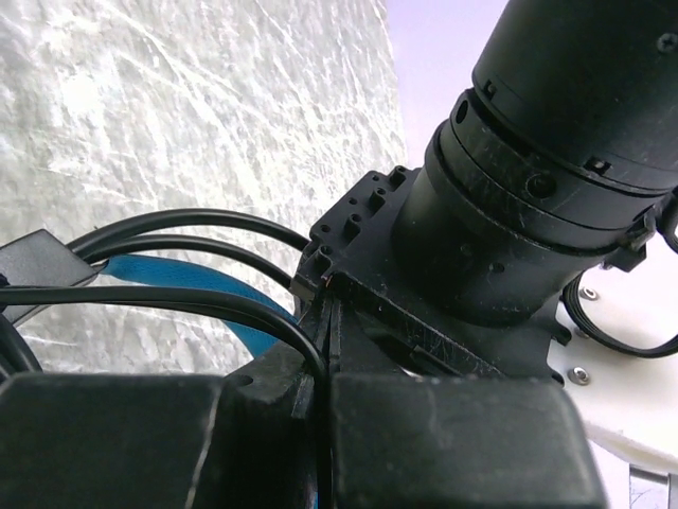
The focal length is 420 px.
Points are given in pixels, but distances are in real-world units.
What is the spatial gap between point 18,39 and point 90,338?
7.24 inches

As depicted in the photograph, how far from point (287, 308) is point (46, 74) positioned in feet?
0.87

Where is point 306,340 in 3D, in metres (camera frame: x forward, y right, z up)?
(0.094, -0.009, -0.020)

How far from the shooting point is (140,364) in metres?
0.28

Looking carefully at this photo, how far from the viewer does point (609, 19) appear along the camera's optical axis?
7.2 cm

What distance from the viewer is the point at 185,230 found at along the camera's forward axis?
0.33 meters

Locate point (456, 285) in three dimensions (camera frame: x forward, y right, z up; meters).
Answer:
(0.122, 0.032, -0.010)

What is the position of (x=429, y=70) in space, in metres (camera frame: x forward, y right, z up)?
(0.709, 0.142, 0.311)

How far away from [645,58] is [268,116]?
39.7 centimetres

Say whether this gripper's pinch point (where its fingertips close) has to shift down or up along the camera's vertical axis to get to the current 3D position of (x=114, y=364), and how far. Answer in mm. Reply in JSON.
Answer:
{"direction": "down", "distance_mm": 55}

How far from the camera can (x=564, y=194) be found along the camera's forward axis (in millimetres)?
93

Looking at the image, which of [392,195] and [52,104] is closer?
[392,195]

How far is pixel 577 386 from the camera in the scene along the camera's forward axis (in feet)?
0.41

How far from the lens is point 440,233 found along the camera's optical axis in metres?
0.12

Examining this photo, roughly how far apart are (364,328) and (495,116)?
0.237 feet

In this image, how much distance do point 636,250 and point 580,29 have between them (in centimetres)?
6.4

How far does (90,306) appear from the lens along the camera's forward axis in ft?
0.86

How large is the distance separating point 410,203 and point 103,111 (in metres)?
0.25

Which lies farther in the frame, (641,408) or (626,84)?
(641,408)

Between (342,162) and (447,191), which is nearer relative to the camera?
(447,191)

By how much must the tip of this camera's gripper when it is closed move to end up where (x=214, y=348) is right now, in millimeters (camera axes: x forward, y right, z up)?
(190, -103, -60)

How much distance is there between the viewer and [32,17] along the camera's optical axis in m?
0.25

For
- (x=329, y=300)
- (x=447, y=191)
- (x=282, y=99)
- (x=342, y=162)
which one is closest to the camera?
(x=447, y=191)

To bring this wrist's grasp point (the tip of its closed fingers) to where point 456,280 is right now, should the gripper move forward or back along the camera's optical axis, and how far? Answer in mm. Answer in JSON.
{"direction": "back", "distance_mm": 28}

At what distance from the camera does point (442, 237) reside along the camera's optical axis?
0.386 feet

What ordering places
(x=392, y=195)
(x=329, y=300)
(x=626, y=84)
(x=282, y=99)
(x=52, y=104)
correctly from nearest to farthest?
(x=626, y=84) < (x=329, y=300) < (x=392, y=195) < (x=52, y=104) < (x=282, y=99)

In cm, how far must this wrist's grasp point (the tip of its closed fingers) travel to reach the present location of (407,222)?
4.1
